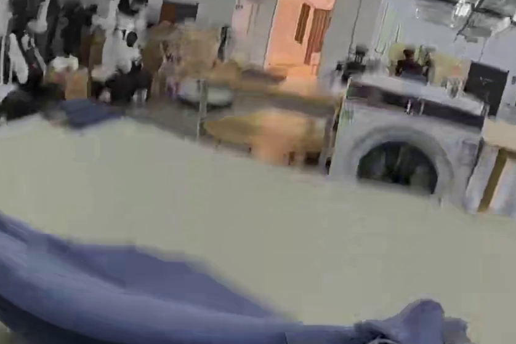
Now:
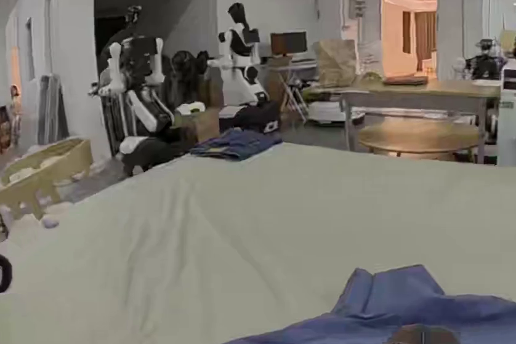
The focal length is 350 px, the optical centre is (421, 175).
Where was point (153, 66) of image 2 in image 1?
[38, 12]
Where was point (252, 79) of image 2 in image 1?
[131, 44]
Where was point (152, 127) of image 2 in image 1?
[23, 78]
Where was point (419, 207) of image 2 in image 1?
[213, 203]
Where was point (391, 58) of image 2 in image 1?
[280, 46]
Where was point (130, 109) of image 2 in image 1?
[8, 54]
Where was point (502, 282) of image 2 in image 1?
[253, 287]
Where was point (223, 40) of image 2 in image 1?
out of view
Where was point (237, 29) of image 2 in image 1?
out of view
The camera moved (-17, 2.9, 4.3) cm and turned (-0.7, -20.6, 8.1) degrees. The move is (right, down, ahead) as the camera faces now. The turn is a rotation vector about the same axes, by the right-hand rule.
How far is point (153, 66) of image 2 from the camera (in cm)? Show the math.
In image 1: (38, 12)
Lens distortion: too large to triangulate
Depth ~ 249.0 cm
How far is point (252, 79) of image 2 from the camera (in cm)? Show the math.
In image 1: (131, 44)
Lens distortion: too large to triangulate
Depth ~ 363.3 cm
